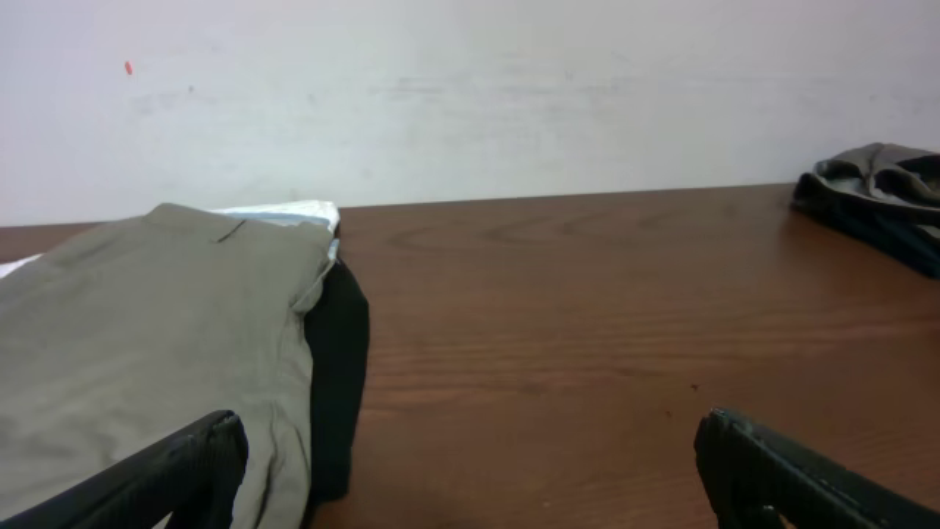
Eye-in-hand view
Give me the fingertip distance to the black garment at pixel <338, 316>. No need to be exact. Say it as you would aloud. twelve inches
